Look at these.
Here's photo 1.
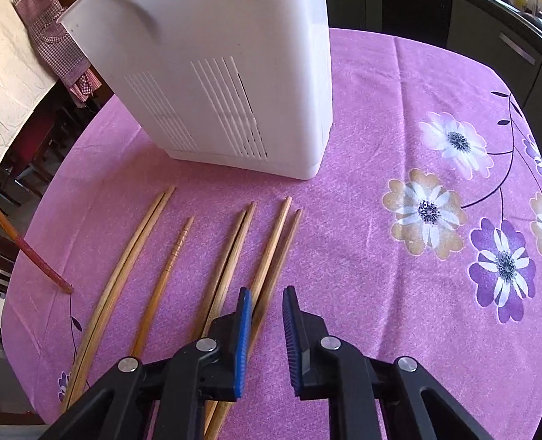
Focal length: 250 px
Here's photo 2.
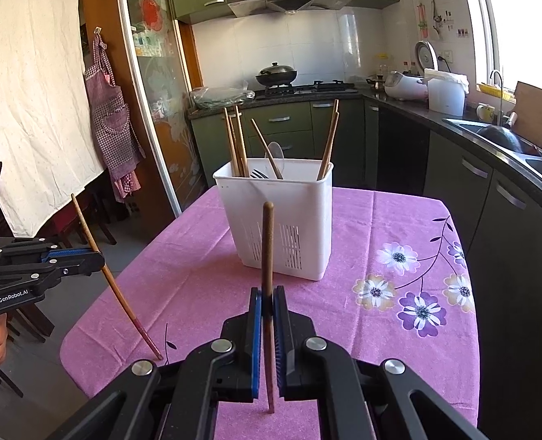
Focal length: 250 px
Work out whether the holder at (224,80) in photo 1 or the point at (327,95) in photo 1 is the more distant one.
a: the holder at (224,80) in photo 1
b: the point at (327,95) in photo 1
b
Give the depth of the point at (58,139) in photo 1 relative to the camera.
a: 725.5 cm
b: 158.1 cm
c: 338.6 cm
b
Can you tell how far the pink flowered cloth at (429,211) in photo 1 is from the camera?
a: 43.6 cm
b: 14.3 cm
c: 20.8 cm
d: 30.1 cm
b
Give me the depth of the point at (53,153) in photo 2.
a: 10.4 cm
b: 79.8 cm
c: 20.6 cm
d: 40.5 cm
b
